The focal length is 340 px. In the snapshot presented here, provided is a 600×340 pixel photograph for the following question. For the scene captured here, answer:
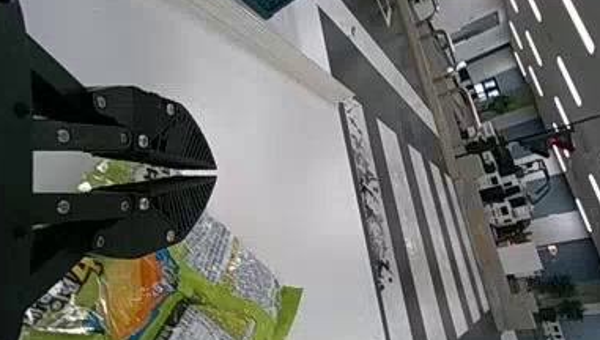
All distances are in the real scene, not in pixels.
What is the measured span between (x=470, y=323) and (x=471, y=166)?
3.19 meters

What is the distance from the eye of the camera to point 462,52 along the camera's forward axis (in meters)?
13.55

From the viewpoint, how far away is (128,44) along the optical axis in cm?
34.5

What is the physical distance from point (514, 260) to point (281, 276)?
28.447 ft

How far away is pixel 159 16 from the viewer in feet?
1.27

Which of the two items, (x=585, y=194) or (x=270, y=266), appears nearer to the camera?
(x=270, y=266)

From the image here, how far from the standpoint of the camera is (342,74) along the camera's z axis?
303.8 centimetres

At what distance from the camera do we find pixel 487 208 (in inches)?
319.87

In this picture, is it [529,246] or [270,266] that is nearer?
[270,266]

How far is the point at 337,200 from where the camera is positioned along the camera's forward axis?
1.916ft

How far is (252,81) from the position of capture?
0.49 m

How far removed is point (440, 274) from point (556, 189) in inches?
441.60

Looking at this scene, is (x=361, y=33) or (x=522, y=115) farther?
(x=522, y=115)

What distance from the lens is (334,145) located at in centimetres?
64.9

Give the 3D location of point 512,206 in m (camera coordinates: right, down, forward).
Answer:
(5.337, 0.932, 8.263)

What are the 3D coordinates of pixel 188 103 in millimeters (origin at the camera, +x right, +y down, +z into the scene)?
(-122, -74, 383)

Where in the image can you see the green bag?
[216,321]

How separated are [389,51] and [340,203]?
5020 mm
